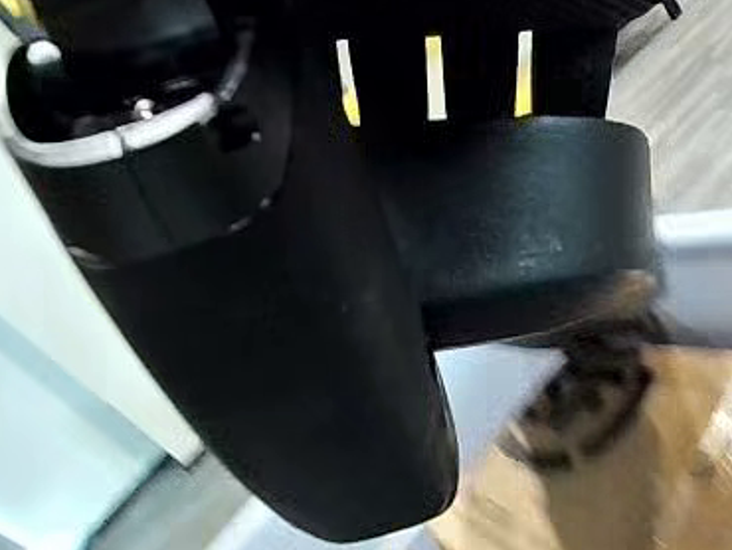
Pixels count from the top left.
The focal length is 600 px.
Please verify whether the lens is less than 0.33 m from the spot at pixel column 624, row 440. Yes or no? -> Yes
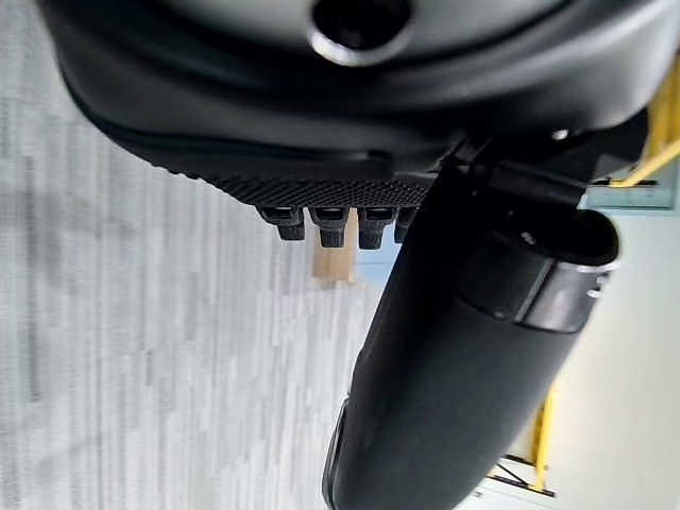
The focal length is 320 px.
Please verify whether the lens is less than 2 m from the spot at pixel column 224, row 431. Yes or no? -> Yes
